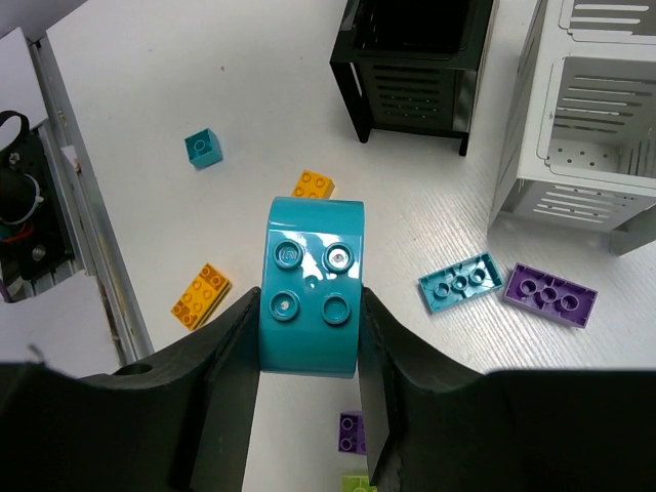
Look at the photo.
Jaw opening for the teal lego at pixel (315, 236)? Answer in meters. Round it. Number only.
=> 0.03
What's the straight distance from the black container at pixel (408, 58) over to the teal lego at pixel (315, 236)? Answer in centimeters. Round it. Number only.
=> 21
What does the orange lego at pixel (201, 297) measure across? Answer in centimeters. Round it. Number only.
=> 3
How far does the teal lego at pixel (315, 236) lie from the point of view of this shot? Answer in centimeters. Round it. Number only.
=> 13
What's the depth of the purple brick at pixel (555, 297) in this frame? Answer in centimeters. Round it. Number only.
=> 32
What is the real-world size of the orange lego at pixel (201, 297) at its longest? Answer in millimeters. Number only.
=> 61
